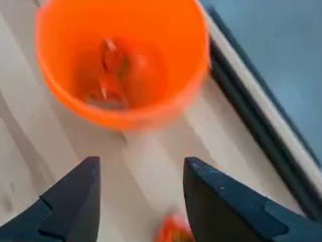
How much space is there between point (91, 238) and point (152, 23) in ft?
0.968

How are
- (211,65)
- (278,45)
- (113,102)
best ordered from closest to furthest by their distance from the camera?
(113,102) → (211,65) → (278,45)

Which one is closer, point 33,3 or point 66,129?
point 66,129

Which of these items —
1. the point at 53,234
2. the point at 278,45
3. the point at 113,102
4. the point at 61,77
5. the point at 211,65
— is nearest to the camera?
the point at 53,234

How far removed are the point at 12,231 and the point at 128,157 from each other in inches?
12.09

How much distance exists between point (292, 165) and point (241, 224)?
0.326 metres

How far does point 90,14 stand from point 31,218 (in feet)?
0.973

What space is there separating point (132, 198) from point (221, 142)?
119 mm

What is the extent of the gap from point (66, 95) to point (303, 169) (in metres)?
0.263

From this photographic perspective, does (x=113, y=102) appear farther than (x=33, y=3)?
No

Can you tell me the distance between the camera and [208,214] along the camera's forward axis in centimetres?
8.5

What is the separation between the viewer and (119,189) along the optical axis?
35.5 cm

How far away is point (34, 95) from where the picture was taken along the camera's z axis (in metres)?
0.369

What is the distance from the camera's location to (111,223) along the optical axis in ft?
1.134

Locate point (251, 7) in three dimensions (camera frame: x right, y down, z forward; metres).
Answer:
(0.370, -0.475, 1.407)

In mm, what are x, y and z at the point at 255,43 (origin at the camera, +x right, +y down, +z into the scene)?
(377, -314, 1365)

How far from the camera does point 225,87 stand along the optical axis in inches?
15.30

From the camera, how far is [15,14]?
0.391 metres

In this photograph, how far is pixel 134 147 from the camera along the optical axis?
0.367 m

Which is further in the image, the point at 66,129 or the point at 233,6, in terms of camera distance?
the point at 233,6

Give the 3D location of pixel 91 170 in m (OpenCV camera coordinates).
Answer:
(-0.020, 0.014, 0.092)

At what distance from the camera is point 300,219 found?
6.8 centimetres

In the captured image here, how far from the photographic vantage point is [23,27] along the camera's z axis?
38.8cm
